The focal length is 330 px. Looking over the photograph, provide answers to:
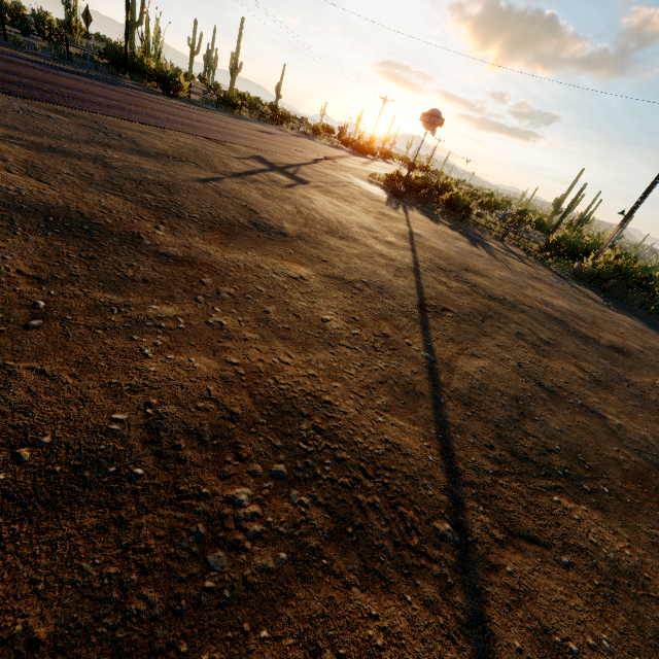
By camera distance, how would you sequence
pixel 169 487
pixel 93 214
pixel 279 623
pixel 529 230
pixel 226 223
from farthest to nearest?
pixel 529 230 > pixel 226 223 > pixel 93 214 > pixel 169 487 > pixel 279 623

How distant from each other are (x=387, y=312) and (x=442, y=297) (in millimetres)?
2124

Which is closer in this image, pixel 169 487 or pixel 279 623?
pixel 279 623

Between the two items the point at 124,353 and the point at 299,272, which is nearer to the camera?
the point at 124,353

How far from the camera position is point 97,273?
358 centimetres

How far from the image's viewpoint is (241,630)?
170 cm

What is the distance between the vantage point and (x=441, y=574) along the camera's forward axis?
7.47ft

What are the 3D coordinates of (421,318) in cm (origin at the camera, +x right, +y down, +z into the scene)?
(161, -19, 577)

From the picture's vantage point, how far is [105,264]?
3.77 meters

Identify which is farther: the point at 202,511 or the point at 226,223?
the point at 226,223

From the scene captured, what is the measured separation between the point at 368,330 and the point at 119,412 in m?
3.24

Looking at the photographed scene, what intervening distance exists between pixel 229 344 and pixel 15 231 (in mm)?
2699

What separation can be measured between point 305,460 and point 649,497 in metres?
4.21

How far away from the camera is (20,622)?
1.46m

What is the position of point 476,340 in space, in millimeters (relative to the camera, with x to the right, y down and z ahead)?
(2597, 191, 5832)

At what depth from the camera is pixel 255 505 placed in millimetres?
2211

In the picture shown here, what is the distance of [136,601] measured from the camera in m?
1.64

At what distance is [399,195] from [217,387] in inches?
685

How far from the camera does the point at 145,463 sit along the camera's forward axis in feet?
7.13

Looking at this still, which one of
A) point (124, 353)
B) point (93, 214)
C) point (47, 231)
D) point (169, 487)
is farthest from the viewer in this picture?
point (93, 214)

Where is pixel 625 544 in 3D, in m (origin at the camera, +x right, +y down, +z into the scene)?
(2.78, 2.02, 3.10)

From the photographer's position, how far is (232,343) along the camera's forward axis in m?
3.48

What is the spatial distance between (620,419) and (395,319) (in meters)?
3.83
